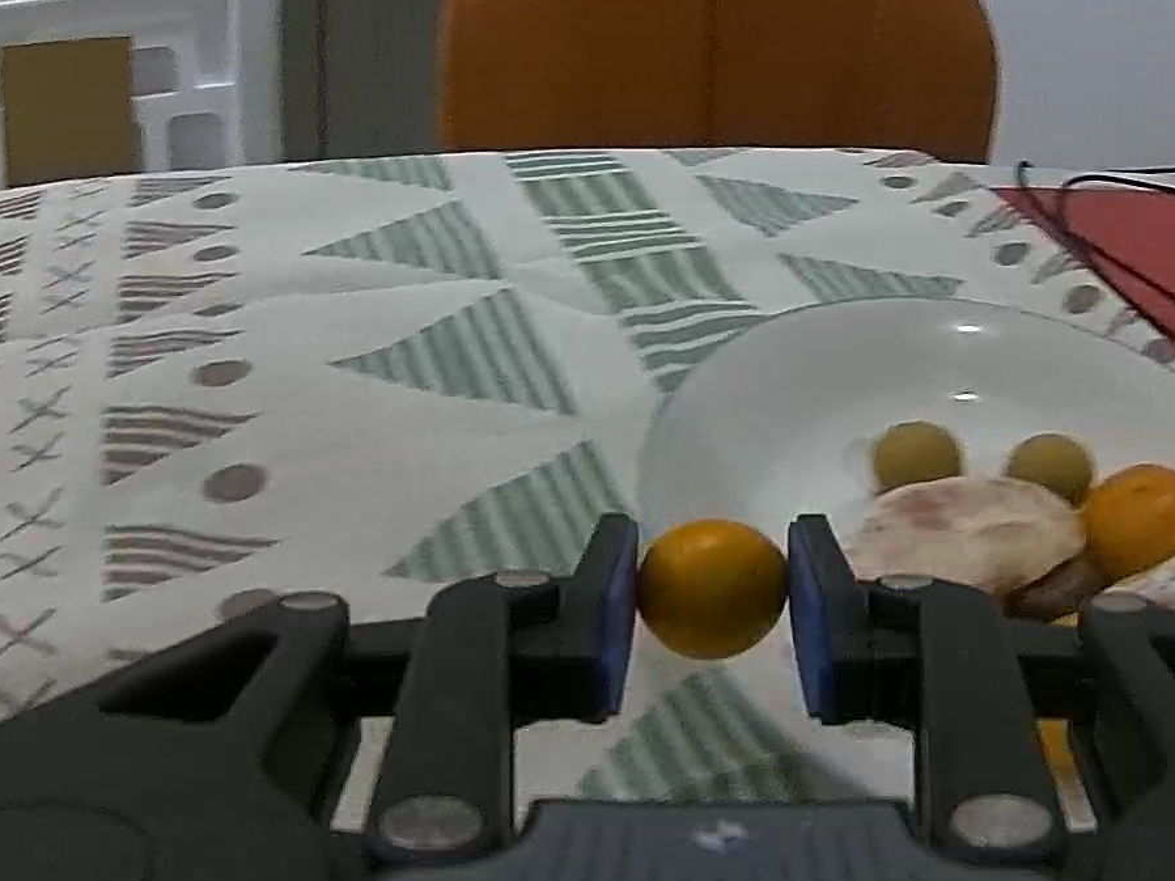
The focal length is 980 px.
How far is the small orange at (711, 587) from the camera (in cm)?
14.0
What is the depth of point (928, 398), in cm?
30.6
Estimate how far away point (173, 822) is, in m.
0.05
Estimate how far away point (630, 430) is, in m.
0.29
